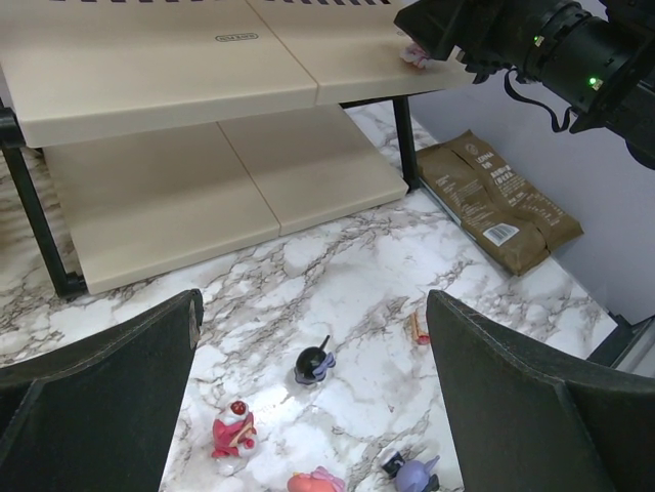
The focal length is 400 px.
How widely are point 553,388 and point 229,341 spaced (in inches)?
16.33

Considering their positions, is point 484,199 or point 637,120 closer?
point 637,120

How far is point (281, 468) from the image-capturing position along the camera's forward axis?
0.388m

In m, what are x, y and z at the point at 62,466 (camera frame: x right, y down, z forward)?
(-0.050, 0.041, 0.075)

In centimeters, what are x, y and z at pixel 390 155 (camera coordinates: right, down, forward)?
(10.8, -17.1, 71.7)

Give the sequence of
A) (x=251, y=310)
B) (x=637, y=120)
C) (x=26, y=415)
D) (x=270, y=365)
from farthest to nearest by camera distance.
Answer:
(x=251, y=310) > (x=270, y=365) > (x=637, y=120) > (x=26, y=415)

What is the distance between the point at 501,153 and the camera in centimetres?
74.7

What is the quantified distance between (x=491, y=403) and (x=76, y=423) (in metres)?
0.088

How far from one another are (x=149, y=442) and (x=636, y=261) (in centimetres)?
75.4

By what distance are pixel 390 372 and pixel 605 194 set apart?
46.5cm

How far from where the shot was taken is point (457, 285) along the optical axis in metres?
0.583

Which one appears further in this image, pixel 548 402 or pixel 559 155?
pixel 559 155

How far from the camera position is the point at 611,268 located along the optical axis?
66.7 cm

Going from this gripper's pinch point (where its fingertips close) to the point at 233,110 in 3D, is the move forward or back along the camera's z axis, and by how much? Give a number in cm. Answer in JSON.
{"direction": "forward", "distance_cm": 18.1}

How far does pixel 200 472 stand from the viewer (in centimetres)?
36.7

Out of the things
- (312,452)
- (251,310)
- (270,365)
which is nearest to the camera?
(312,452)

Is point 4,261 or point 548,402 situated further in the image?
point 4,261

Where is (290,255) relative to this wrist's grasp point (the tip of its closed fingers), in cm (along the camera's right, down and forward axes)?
(-4.7, -1.2, 38.4)

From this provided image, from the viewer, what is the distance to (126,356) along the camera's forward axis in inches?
3.80

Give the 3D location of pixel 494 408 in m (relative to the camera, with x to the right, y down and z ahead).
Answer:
(0.037, 0.035, 0.089)

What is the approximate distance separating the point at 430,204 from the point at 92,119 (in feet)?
1.684

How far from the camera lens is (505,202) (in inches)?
26.77

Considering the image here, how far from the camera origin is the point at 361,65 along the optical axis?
40.8cm

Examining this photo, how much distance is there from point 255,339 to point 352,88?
287mm

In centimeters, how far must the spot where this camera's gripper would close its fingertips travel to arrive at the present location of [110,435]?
7.7

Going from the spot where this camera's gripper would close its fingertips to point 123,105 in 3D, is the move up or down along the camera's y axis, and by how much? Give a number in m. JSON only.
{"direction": "up", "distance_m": 0.123}

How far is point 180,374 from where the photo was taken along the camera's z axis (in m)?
0.130
